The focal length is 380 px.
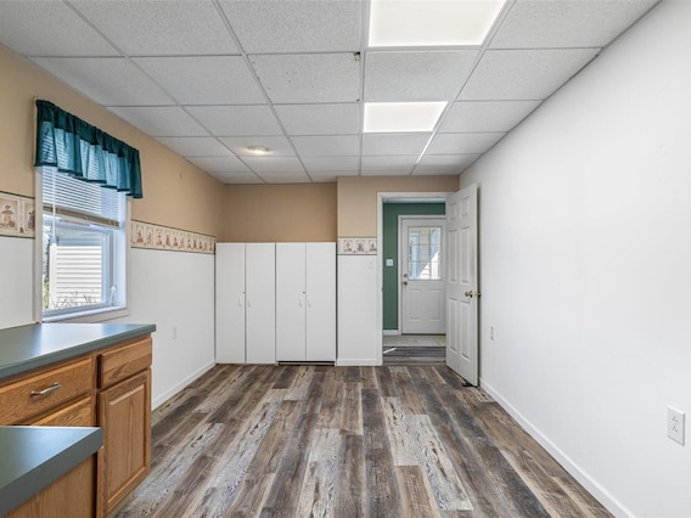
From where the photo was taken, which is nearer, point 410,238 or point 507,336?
point 507,336

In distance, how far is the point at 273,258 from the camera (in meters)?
4.57

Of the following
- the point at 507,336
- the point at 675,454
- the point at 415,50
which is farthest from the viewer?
the point at 507,336

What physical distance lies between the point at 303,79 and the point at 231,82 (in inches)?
16.6

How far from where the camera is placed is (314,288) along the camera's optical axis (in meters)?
4.57

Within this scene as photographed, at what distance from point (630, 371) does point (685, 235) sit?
2.19 ft

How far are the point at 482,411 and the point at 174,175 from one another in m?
3.44

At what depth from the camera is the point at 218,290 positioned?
4.58m

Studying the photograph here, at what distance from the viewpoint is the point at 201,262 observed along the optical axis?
4212mm

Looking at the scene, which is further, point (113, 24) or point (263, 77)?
point (263, 77)

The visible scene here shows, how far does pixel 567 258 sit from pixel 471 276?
161cm

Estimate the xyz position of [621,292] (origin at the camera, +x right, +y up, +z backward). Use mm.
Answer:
(1295, -157, -1816)

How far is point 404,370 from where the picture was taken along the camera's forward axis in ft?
14.5

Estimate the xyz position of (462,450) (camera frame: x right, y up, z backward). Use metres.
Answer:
(0.76, -1.24, -2.49)

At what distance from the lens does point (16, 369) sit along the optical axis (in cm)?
126

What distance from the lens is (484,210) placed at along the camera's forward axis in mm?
3728

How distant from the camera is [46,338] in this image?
1630 millimetres

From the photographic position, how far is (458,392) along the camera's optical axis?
364 cm

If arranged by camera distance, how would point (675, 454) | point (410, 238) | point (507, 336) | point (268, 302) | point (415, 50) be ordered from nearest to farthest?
point (675, 454) → point (415, 50) → point (507, 336) → point (268, 302) → point (410, 238)

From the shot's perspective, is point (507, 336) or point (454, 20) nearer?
point (454, 20)

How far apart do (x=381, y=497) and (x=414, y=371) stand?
96.5 inches

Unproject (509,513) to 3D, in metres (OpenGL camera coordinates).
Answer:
(0.79, -1.23, -1.85)

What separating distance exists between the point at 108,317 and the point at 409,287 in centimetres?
477
